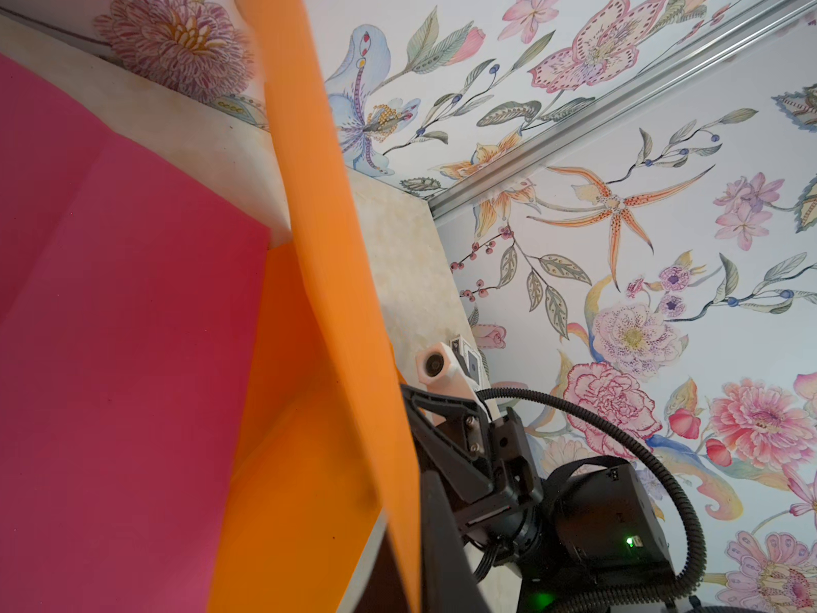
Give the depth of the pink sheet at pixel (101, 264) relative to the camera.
6.8 in
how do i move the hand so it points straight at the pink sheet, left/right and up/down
6.4 in left, then 1.0 in up
